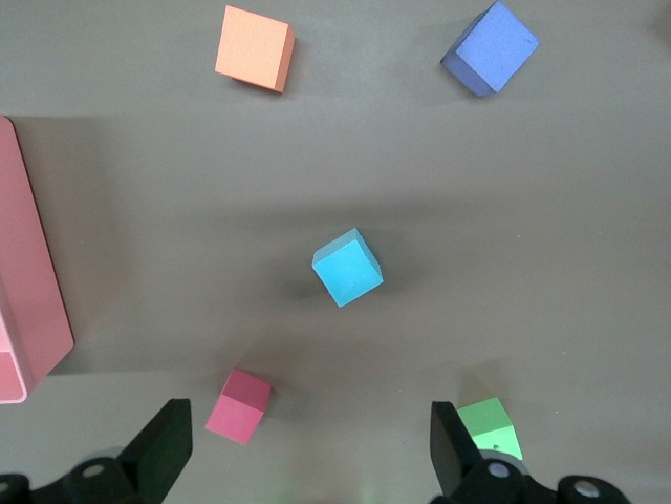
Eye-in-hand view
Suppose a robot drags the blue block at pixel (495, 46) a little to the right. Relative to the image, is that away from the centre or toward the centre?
away from the centre
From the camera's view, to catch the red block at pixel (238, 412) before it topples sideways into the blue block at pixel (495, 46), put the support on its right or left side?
right
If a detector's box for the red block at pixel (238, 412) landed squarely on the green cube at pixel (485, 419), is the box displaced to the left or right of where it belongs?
right
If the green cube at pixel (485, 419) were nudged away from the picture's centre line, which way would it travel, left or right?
right
